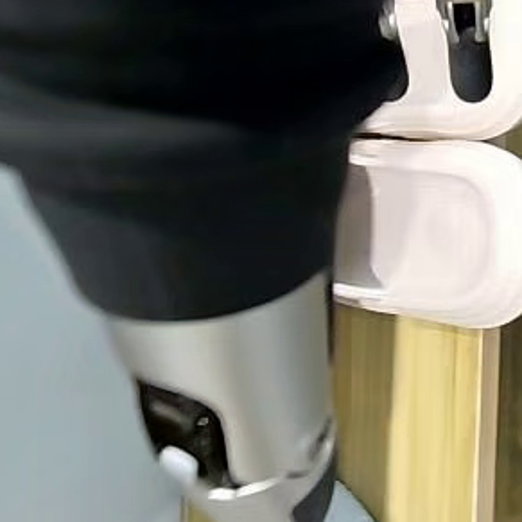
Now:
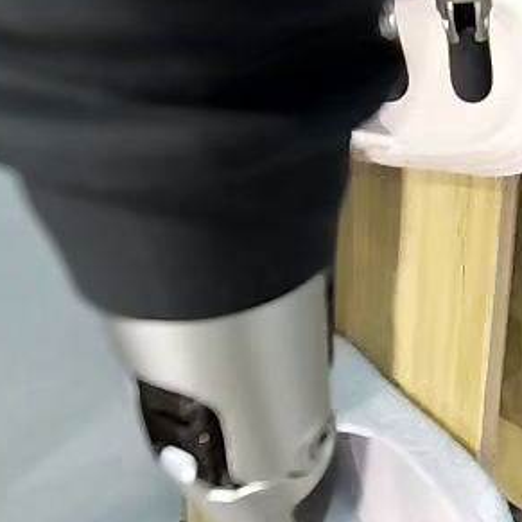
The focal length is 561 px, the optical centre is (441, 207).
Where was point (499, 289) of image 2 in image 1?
[487, 437]
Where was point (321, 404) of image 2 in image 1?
on the gripper
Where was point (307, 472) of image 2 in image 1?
on the gripper
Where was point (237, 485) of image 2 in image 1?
on the gripper
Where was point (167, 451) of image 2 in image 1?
on the gripper
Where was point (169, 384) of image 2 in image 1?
on the gripper
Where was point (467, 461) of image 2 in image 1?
out of view
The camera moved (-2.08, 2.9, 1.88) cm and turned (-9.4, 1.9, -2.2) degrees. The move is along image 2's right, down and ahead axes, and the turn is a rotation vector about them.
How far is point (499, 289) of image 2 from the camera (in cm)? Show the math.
Same point in image 1: (487, 437)
Lens distortion: small
Corrected for the turn = (487, 437) rotated by (9.4, -1.9, 2.2) degrees = (460, 336)
Disparity in y = 336 - 289 = 47 px
Pixels from centre = 336 - 207 = 129 px
Depth = (focal length * move down - pixels from centre * move ahead) / disparity = (561 * 2.9 - 129 * 1.88) / 47 = (1626.9 - 242.52) / 47 = 1384.38 / 47 = 29.5 cm
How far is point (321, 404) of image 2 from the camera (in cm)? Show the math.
Same point in image 1: it moves with the camera, so can't triangulate
Depth ~ 7.0 cm
